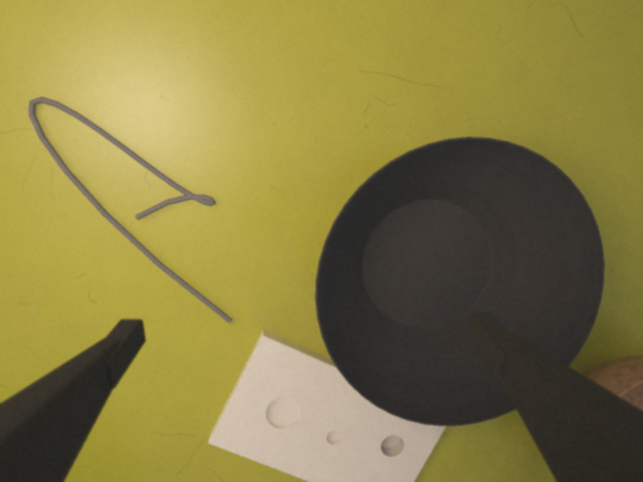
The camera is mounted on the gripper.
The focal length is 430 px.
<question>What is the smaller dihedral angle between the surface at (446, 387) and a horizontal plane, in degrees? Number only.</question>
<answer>61</answer>
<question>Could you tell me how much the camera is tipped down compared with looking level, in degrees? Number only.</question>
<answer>78</answer>
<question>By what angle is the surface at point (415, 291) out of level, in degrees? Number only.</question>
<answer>0</answer>
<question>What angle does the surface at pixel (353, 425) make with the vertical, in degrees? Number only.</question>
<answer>90</answer>
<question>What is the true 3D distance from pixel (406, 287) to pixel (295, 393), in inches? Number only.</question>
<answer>3.7</answer>
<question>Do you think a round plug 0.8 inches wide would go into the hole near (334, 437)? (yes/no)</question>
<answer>No</answer>
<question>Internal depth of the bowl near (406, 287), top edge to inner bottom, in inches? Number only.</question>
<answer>2.1</answer>
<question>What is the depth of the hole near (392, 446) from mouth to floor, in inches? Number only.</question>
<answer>0.4</answer>
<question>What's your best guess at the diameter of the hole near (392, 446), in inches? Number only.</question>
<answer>0.6</answer>
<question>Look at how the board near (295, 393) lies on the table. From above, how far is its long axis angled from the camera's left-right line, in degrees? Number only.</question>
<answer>27</answer>
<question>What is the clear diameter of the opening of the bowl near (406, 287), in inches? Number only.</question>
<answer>5.7</answer>
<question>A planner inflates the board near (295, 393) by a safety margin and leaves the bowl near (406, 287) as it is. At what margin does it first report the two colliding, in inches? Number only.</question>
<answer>1.2</answer>
